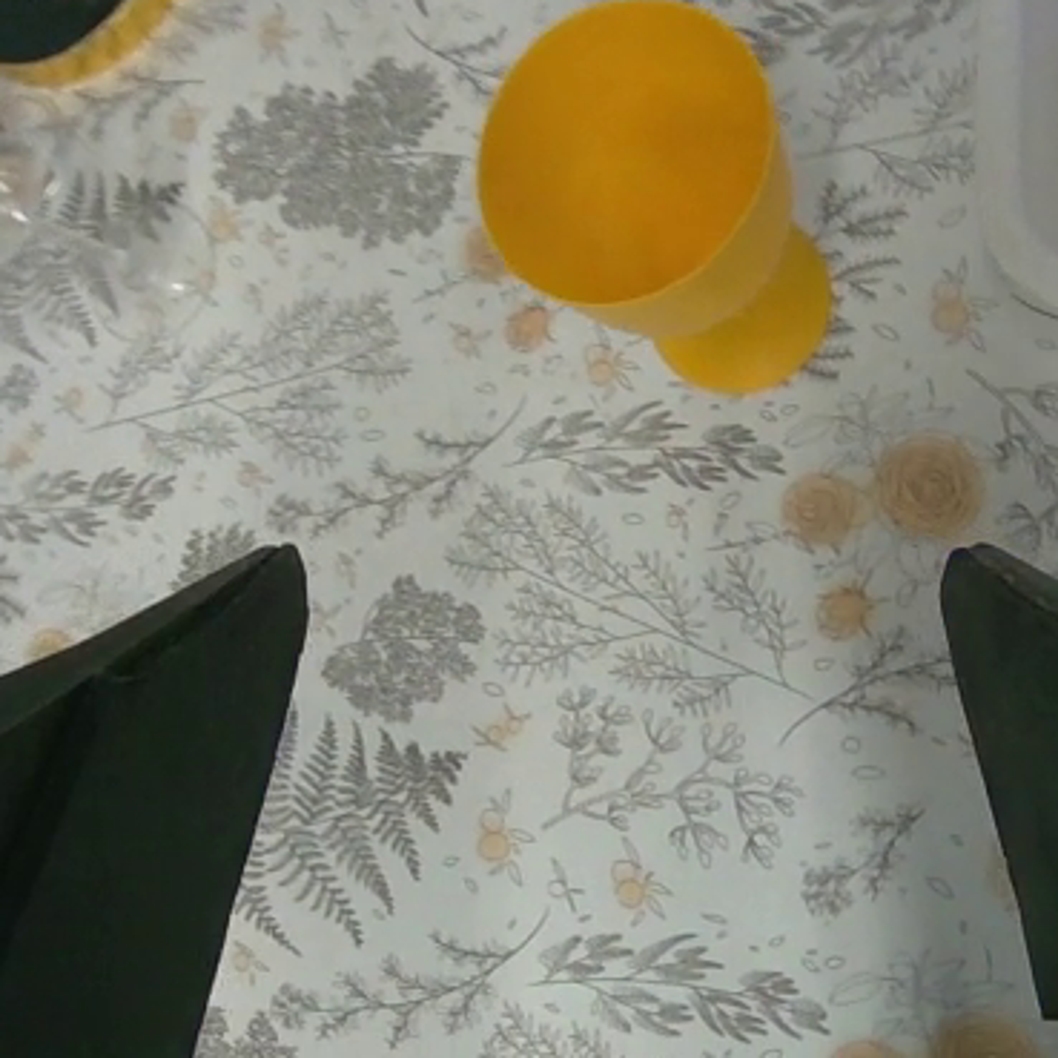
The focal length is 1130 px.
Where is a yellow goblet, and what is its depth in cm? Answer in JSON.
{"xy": [635, 176], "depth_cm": 36.1}
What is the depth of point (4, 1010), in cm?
7.8
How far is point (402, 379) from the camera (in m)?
0.49
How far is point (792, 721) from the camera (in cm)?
42.0
